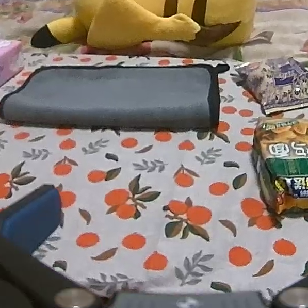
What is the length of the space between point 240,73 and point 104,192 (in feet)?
1.001

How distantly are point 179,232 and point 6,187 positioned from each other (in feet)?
0.641

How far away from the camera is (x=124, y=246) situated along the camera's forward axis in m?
0.332

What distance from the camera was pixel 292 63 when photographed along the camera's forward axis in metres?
0.564

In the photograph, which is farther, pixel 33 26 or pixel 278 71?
pixel 33 26

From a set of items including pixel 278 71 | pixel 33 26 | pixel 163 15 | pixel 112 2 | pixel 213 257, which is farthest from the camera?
pixel 33 26

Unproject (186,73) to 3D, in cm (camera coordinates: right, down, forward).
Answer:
(5.1, -12.7, 59.6)

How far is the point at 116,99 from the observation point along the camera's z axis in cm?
51.9

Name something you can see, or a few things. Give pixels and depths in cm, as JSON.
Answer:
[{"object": "purple packet", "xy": [283, 79], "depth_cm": 52.5}]

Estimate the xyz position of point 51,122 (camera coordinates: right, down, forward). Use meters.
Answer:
(-0.137, -0.039, 0.496)

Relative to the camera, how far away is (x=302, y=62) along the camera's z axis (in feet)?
2.215

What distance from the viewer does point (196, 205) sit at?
0.372 meters

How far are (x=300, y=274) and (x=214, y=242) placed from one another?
0.079 meters

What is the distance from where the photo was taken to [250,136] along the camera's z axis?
0.459m

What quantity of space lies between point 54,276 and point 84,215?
0.302 metres

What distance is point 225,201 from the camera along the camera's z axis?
0.371 meters

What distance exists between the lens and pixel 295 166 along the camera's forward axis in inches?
13.74
